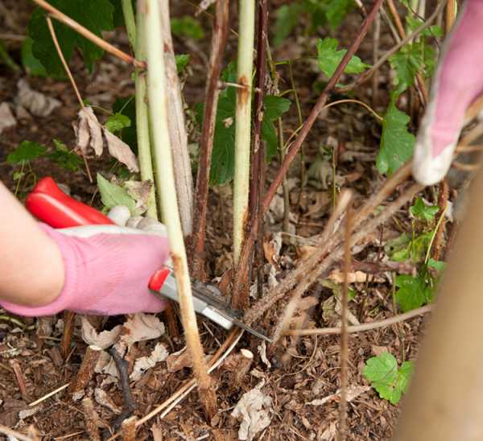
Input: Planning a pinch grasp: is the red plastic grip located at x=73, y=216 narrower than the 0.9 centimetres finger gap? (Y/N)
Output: N
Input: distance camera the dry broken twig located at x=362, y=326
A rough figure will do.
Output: 79 centimetres
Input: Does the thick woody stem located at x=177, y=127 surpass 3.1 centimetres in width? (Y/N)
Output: N
